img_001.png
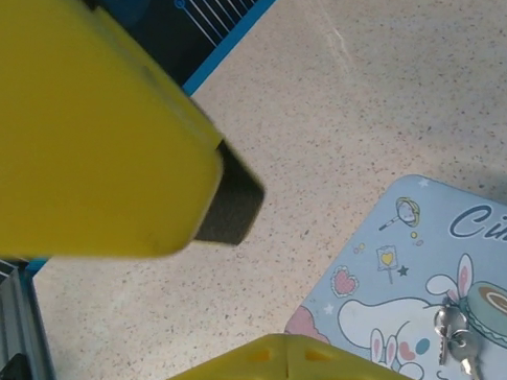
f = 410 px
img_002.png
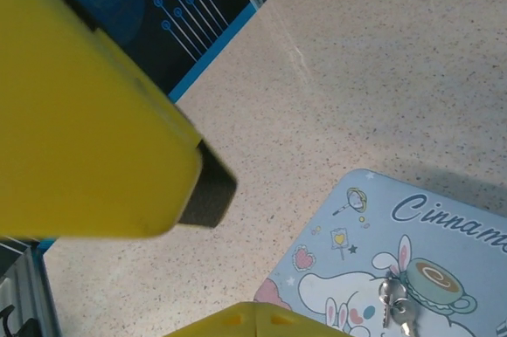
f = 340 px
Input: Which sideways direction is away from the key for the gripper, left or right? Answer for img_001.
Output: Left.
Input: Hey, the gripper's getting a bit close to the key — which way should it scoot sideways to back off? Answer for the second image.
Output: Left.
